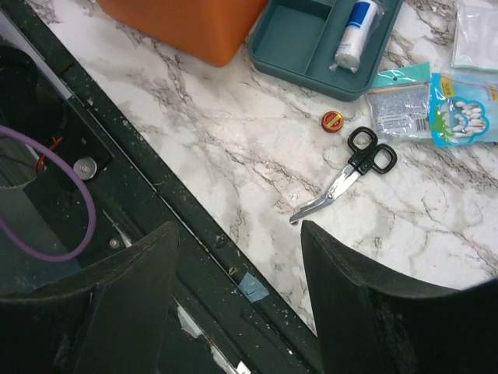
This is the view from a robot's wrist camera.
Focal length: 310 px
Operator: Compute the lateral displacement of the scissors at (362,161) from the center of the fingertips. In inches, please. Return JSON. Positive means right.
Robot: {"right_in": 5.4}
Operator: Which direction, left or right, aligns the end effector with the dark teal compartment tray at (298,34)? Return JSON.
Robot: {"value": "right"}
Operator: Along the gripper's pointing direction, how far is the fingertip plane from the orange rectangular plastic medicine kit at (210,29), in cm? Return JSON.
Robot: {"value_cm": 25.9}
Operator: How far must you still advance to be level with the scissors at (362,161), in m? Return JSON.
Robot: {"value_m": 0.172}
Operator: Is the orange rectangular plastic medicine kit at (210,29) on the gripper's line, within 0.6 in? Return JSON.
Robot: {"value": false}
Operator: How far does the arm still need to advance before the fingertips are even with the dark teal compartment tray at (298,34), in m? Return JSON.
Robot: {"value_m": 0.333}
